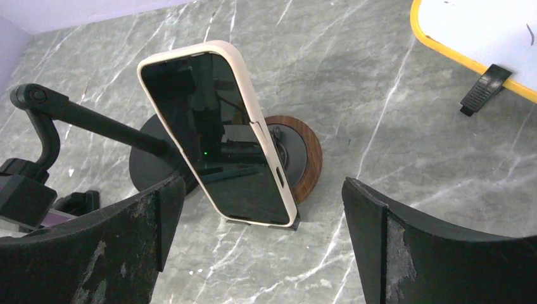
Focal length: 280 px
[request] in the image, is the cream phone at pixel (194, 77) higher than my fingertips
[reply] yes
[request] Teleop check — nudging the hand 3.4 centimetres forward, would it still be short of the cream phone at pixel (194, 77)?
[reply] yes
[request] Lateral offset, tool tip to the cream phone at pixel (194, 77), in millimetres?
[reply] left by 41 millimetres
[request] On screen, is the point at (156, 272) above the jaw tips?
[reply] no
